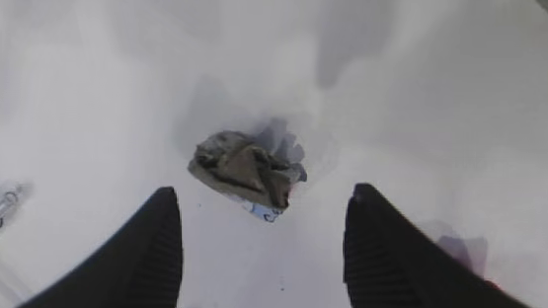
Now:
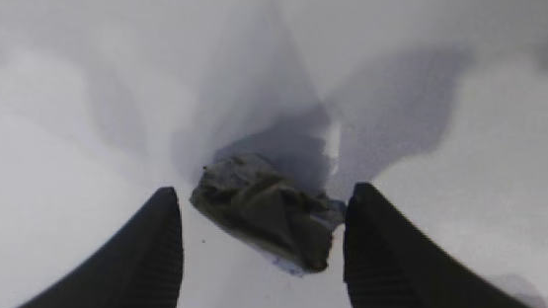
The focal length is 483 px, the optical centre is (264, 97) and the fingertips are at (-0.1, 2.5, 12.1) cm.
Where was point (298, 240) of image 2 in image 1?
[267, 187]
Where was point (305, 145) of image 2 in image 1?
[273, 125]
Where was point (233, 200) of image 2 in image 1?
[219, 163]
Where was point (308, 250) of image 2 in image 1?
[274, 193]
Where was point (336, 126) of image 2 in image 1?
[295, 109]
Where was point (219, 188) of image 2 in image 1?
[209, 156]
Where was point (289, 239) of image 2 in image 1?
[260, 185]
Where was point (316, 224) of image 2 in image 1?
[279, 175]
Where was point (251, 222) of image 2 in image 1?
[233, 177]
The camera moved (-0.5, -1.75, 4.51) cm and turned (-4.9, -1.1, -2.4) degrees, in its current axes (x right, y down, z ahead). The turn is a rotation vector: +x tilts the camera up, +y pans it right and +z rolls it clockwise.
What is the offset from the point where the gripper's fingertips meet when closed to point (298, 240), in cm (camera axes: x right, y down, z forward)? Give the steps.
Match in image 1: (267, 187)
Lens distortion: small
Without the rotation = (267, 187) rotated by (4.9, 1.1, 2.4) degrees = (273, 145)
Disparity in y = 145 - 240 = -95 px
Pixels from centre = 145 - 97 = 48 px
Depth = (focal length · move down - pixels from centre · move ahead) / disparity = (483 · (-1.75) - 48 · 4.51) / (-95) = (-845.25 - 216.48) / (-95) = -1061.73 / (-95) = 11.2 cm
Right of the camera = (x - centre x) · depth / focal length = (298 - 264) · 11.2 / 483 = 0.8 cm
Down from the camera = (y - centre y) · depth / focal length = (240 - 97) · 11.2 / 483 = 3.3 cm
Offset = (right, down, depth) - fingertips = (0.8, 3.3, 11.2) - (-0.1, 2.5, 12.1) = (0.9, 0.8, -0.9) cm
Is that point where the fingertips would close? yes
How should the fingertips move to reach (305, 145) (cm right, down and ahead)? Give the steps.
Match in image 1: (273, 125)
Lens distortion: small
Without the rotation = (273, 125) rotated by (4.9, 1.1, 2.4) degrees = (282, 84)
Disparity in y = 84 - 145 = -61 px
Pixels from centre = 84 - 97 = -13 px
Depth = (focal length · move down - pixels from centre · move ahead) / disparity = (483 · (-1.75) - (-13) · 4.51) / (-61) = (-845.25 - (-58.63)) / (-61) = -786.62 / (-61) = 12.9 cm
Right of the camera = (x - centre x) · depth / focal length = (305 - 264) · 12.9 / 483 = 1.1 cm
Down from the camera = (y - centre y) · depth / focal length = (145 - 97) · 12.9 / 483 = 1.3 cm
Offset = (right, down, depth) - fingertips = (1.1, 1.3, 12.9) - (-0.1, 2.5, 12.1) = (1.2, -1.2, 0.8) cm
Is that point where the fingertips would close? maybe
